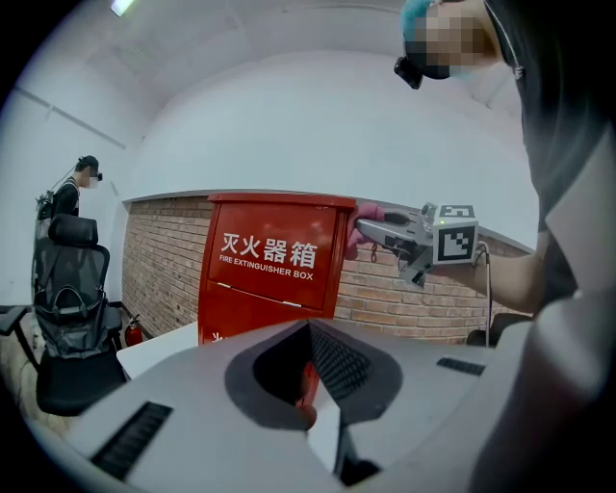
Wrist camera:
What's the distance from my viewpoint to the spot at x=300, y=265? About 10.8 in from the camera.
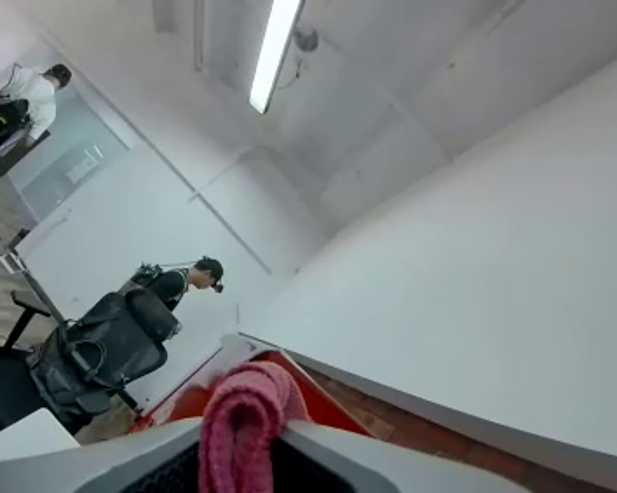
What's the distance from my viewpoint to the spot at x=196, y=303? About 88.1 in from the camera.
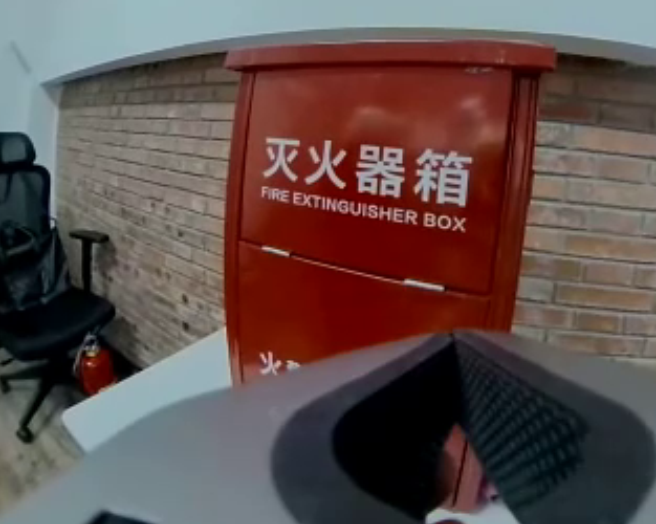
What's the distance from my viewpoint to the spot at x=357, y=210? About 11.7 in from the camera.
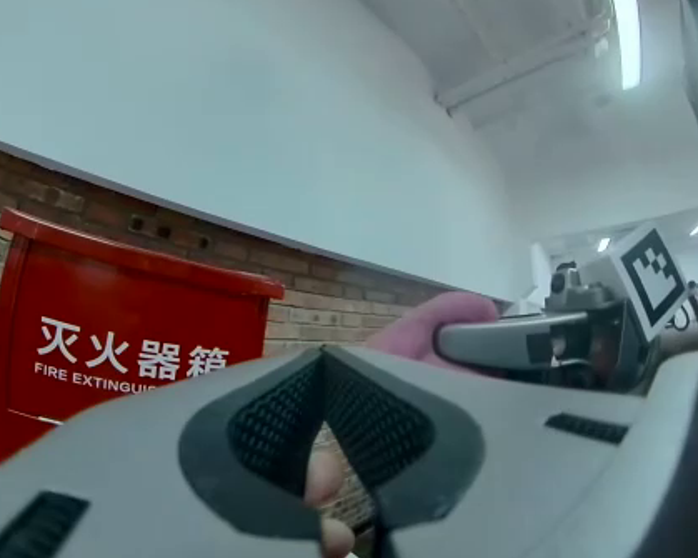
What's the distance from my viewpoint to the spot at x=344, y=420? About 4.1 in from the camera.
